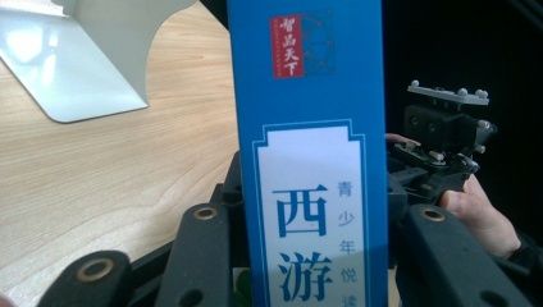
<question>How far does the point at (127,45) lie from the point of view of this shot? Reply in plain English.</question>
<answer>Its depth is about 26.7 centimeters.</answer>
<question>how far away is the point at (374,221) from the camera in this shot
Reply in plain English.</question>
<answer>I'd estimate 6.8 centimeters.</answer>
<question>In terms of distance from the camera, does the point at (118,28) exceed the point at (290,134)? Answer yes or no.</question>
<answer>Yes</answer>
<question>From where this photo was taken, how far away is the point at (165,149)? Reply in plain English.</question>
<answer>Looks like 26.2 centimeters.</answer>
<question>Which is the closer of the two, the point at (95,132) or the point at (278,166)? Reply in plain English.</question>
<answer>The point at (278,166), it seems.</answer>
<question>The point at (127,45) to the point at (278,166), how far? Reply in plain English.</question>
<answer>I get 26.7 centimeters.</answer>
